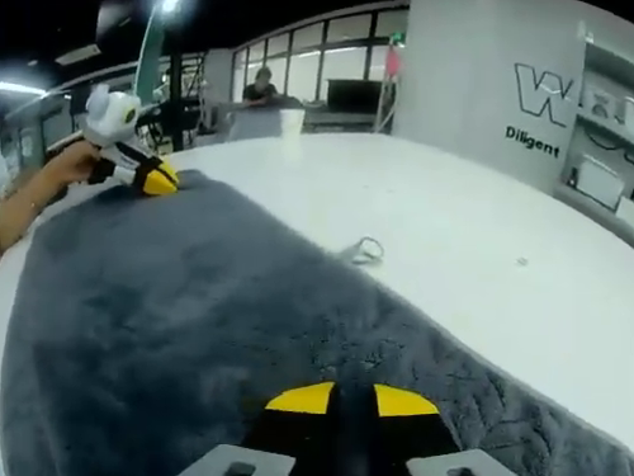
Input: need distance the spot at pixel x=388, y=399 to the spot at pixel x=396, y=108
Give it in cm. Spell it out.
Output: Two hundred eighty-four centimetres.
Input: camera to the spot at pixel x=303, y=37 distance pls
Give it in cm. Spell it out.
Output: Three hundred eighty centimetres.
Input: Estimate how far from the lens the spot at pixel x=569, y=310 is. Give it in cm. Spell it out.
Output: Sixteen centimetres.
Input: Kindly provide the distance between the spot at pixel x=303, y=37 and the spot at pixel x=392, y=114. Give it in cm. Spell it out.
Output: Two hundred eighty-five centimetres.
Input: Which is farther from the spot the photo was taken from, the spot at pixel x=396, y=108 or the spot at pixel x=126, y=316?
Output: The spot at pixel x=396, y=108.
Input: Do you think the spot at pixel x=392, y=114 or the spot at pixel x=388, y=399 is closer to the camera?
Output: The spot at pixel x=388, y=399.
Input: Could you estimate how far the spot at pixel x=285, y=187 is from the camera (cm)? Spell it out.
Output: Thirty-seven centimetres.
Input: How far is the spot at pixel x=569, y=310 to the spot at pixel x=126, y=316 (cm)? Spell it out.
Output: Thirty-six centimetres.
